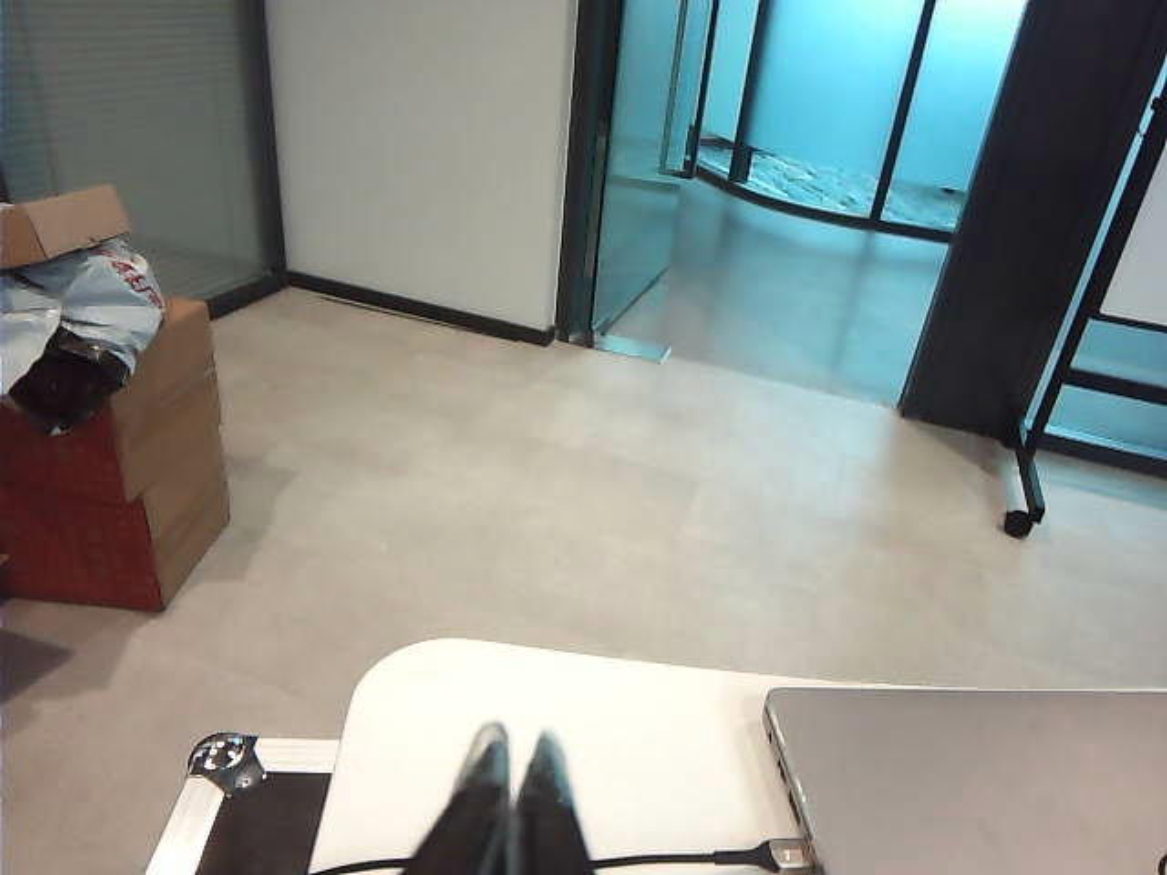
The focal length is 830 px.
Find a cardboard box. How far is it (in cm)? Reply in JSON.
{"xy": [46, 228], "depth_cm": 110.8}
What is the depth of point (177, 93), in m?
2.253
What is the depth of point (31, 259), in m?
1.101
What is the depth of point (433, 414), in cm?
214.7
